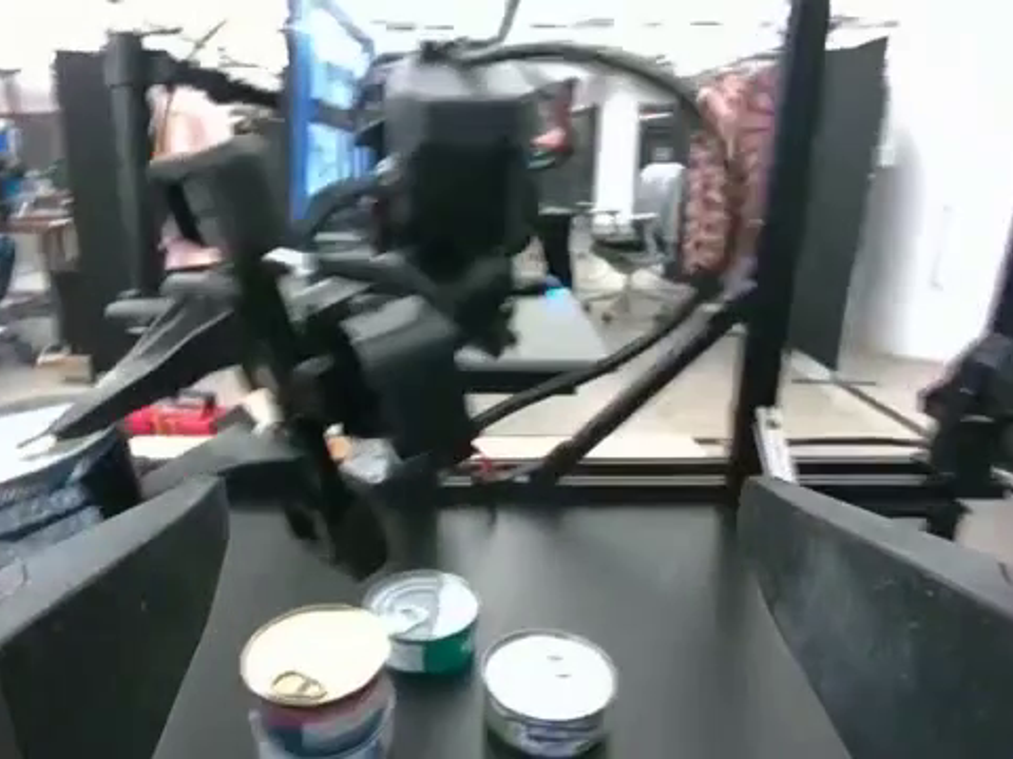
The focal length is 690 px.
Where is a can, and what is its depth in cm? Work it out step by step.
Position in the image: (549, 673)
Endpoints: (486, 693), (615, 693)
Size in the image = 615 - 486 = 129 px
True size: about 8.1 cm
Depth = focal length * true size / size in the image = 690 * 8.1 / 129 = 43.3 cm
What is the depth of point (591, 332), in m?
1.17
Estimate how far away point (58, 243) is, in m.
4.06
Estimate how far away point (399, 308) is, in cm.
25.0
